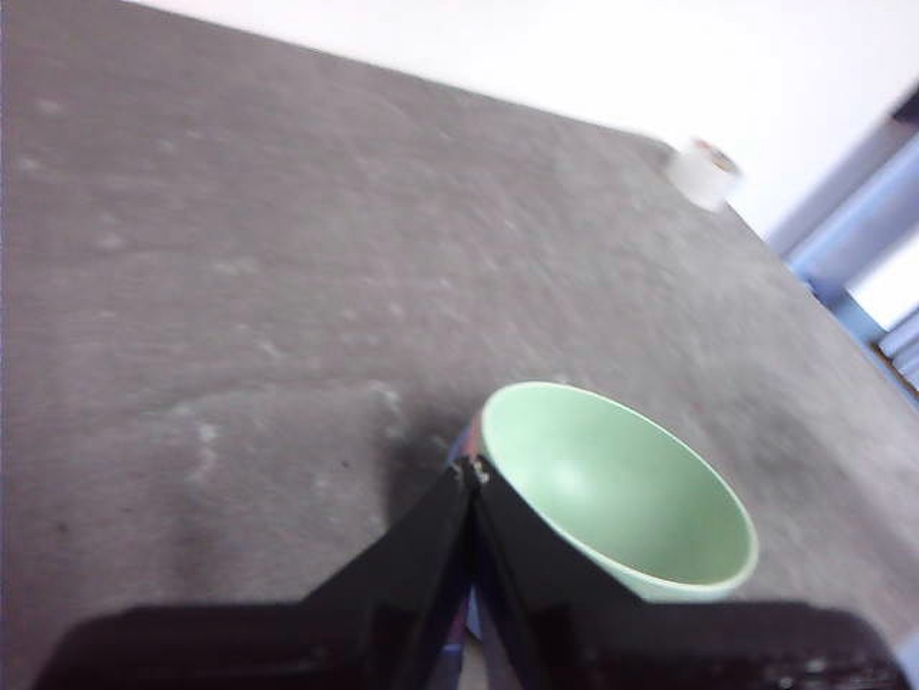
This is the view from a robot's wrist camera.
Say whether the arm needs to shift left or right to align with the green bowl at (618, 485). Right.
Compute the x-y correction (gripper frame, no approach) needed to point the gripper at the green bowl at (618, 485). Right 9.3 centimetres, down 15.3 centimetres.
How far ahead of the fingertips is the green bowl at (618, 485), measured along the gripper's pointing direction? 23.8 centimetres.
